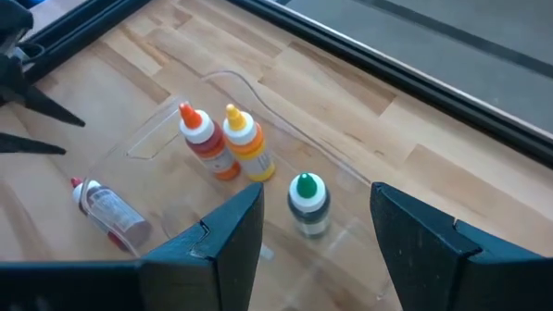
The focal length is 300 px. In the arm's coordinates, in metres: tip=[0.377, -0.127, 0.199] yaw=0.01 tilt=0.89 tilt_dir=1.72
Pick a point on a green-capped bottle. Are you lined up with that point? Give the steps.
Green-capped bottle: at (308, 203)
Where the gripper would land if lowered vertically: (342, 274)
Error right in the image ≈ -0.019 m
Error up in the image ≈ 0.037 m
Image right, in the arm's axes = (cos(yaw), sin(yaw)) = (cos(0.01), sin(0.01)) = (1.000, 0.010)
Image up, in the arm's axes = (-sin(yaw), cos(yaw)) = (-0.010, 1.000)
Move = error right × image right + error up × image up = -0.019 × (1.000, 0.010) + 0.037 × (-0.010, 1.000) = (-0.019, 0.037) m
Goal = tip + move = (0.377, -0.127) + (-0.019, 0.037) = (0.358, -0.090) m
Distance to move = √((-0.019)² + 0.037²) = 0.042 m
Lined up (within 0.02 m)? 0.042 ≥ 0.02, so no
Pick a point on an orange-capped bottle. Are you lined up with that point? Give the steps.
Orange-capped bottle: at (206, 142)
Where the gripper would land if lowered vertically: (342, 274)
Error right in the image ≈ -0.113 m
Error up in the image ≈ 0.103 m
Image right, in the arm's axes = (cos(yaw), sin(yaw)) = (cos(0.01), sin(0.01)) = (1.000, 0.010)
Image up, in the arm's axes = (-sin(yaw), cos(yaw)) = (-0.010, 1.000)
Move = error right × image right + error up × image up = -0.113 × (1.000, 0.010) + 0.103 × (-0.010, 1.000) = (-0.114, 0.102) m
Goal = tip + move = (0.377, -0.127) + (-0.114, 0.102) = (0.263, -0.025) m
Distance to move = √((-0.114)² + 0.102²) = 0.153 m
Lined up (within 0.02 m)? 0.153 ≥ 0.02, so no
